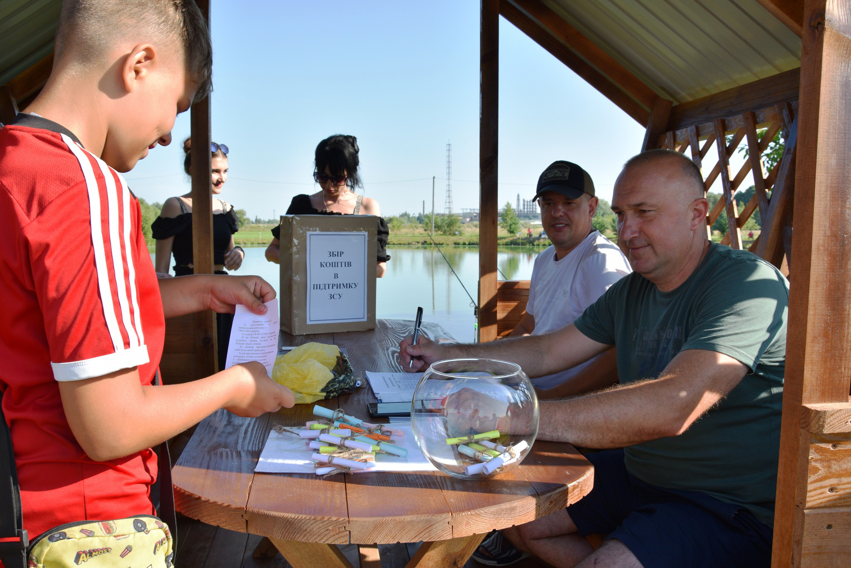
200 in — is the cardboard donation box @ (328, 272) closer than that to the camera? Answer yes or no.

yes

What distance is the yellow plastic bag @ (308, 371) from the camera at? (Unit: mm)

1747 mm

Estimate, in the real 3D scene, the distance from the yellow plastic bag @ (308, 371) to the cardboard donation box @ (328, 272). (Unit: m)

0.830 m

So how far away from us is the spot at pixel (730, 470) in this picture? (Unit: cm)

171.3 cm

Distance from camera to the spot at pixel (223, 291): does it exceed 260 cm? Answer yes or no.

no

